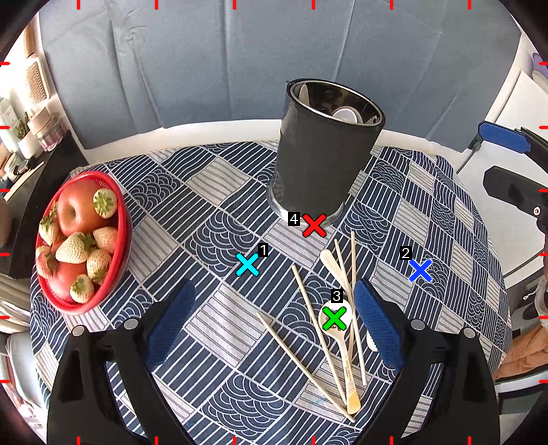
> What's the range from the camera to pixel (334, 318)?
approx. 22.2 centimeters
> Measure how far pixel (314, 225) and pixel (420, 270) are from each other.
approx. 19.2 centimeters
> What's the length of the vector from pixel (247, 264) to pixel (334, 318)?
approx. 12.4 centimeters
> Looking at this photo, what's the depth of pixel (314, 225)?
approx. 28.4 centimeters
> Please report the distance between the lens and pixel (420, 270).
approx. 26.7 centimeters
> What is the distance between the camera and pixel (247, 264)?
approx. 25.0 centimeters
